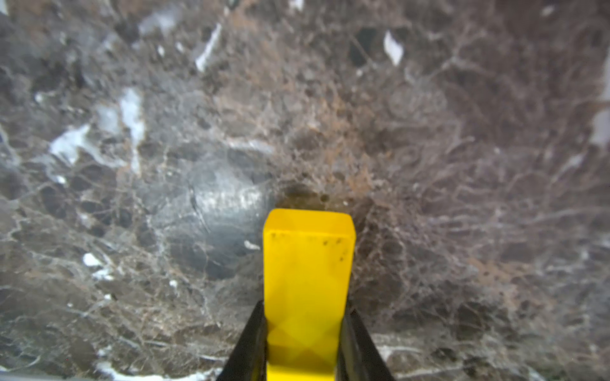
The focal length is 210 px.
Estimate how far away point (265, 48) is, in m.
0.064
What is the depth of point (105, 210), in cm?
8.8
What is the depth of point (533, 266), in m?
0.083
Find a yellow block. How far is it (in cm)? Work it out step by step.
Pixel: (308, 238)
Edge pixels: (264, 294), (346, 294)
Size in pixels = 346 - 264 = 82 px
Actual size ≈ 3.0 cm
Distance from the camera = focal length × actual size / size in pixels = 210 × 3.0 / 82 = 7.7 cm
